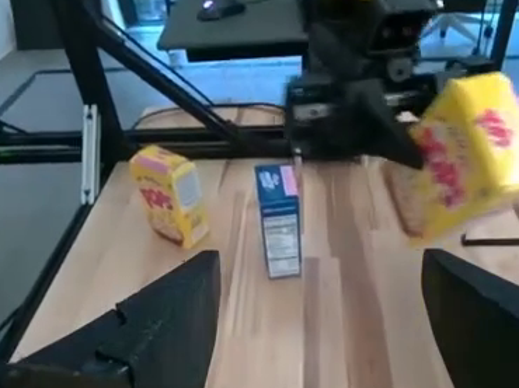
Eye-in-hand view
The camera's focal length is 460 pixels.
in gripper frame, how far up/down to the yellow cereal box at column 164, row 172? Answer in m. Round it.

Go 0.11 m down.

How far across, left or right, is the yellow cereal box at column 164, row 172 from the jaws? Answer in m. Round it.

Estimate: 0.15 m to the left.

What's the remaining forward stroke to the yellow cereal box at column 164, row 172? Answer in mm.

I'd say 407 mm.

